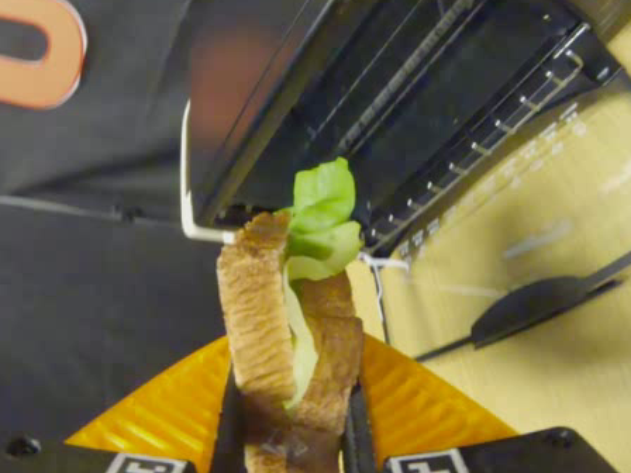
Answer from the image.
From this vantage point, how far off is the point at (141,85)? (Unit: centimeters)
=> 71.9 cm
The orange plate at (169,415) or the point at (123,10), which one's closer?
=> the orange plate at (169,415)
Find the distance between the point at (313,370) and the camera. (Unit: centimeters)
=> 11.3 cm
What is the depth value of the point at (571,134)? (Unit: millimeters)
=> 288 mm
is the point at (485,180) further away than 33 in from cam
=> no
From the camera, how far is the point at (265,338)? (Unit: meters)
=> 0.113 m
